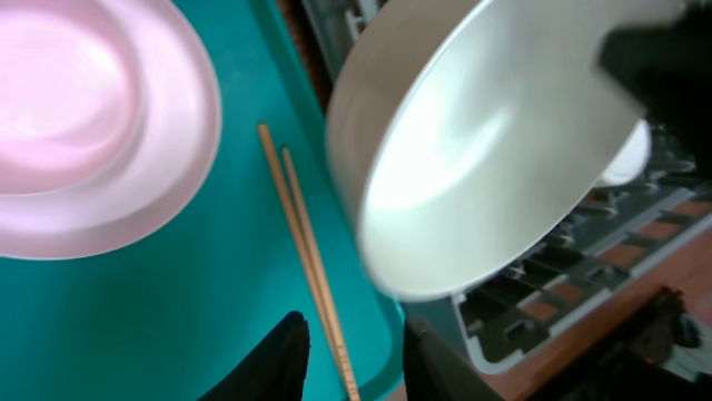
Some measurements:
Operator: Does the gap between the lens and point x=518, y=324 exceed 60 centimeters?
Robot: Nope.
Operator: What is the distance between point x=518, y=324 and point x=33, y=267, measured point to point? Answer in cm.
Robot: 35.0 centimeters.
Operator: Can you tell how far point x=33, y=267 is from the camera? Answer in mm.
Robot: 233 millimeters.
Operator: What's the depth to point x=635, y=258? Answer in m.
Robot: 0.312 meters.
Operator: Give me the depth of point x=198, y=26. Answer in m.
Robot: 0.251 meters.
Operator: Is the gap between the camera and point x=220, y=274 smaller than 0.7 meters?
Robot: Yep.
